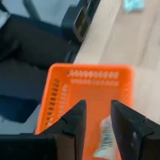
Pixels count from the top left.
1. How much farther forward along the tool axis is the basket seen at column 87, row 89 than the fingertips?
Roughly 11.9cm
2. How far laterally do the gripper fingers have to travel to be aligned with the basket seen at column 87, row 89?
Left: 0.5cm
